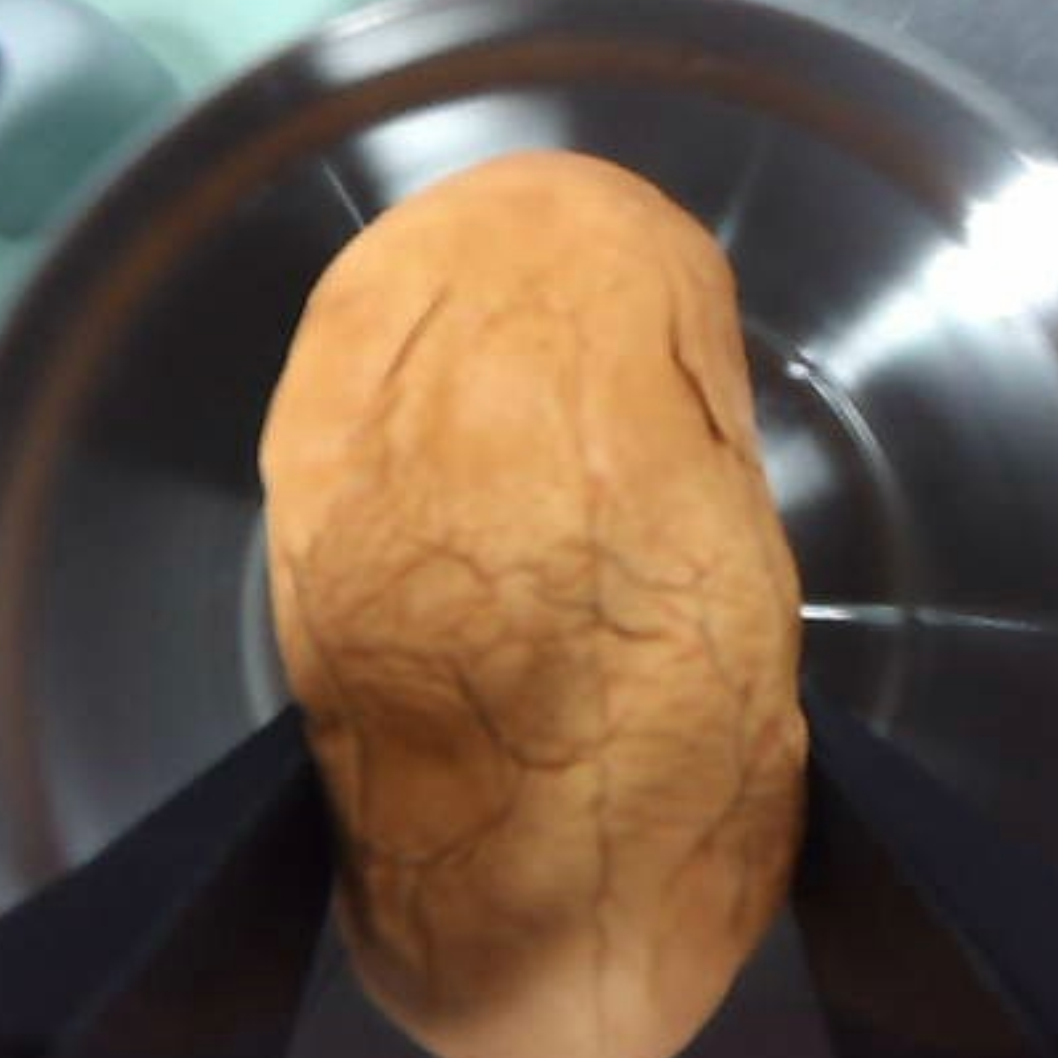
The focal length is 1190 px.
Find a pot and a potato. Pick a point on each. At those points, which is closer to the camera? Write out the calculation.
Pot: at (1011, 465), depth ≈ 16.7 cm
Potato: at (534, 600), depth ≈ 9.6 cm
Depths: 9.6 < 16.7
Closer to the camera: potato
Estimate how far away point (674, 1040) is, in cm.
10.0
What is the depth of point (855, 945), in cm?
9.5
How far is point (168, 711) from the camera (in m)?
0.172
